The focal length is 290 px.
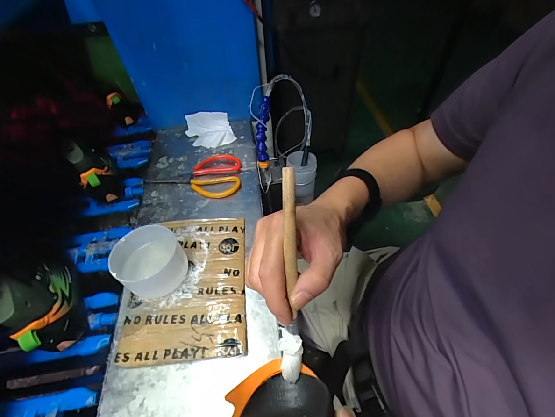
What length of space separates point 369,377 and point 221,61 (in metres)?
0.674

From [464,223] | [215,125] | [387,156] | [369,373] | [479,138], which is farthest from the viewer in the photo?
[215,125]

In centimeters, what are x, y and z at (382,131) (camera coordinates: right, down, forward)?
(65.1, -47.5, 177.4)

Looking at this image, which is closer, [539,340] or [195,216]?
[539,340]

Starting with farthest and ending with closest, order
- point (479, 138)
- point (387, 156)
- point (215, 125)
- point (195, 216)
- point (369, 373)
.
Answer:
point (215, 125)
point (195, 216)
point (387, 156)
point (369, 373)
point (479, 138)

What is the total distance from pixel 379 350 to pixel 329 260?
0.562ft

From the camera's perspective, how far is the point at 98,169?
0.564 m

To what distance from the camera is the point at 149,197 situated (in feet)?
1.956

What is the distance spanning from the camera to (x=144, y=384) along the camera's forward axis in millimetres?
374

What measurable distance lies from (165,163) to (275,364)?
540mm

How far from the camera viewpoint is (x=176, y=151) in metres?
0.691

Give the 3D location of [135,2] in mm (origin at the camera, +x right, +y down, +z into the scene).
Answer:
(-252, -364, 508)

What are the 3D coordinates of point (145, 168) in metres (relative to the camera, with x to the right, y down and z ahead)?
(-0.331, -0.101, 0.718)

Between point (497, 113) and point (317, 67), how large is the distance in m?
0.988

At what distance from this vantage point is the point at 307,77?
1.101 meters

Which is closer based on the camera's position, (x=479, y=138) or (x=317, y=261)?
(x=317, y=261)

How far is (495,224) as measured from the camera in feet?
0.706

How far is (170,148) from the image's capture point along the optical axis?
2.279ft

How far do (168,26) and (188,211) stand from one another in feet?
1.142

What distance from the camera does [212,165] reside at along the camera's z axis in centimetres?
63.9

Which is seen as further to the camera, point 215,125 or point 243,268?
point 215,125

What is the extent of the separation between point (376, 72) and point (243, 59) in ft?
3.161

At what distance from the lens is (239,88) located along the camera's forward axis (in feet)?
2.792
